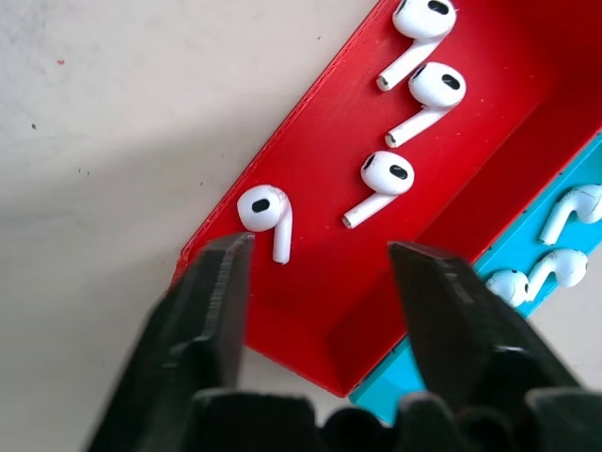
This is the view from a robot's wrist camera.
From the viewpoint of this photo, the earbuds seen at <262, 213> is 132 mm away.
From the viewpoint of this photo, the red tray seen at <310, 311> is 157 mm away.
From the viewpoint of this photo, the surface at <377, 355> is 136 mm away.
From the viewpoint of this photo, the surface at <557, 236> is 154 mm away.
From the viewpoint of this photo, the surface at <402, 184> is 130 mm away.
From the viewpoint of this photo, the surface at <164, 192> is 133 mm away.
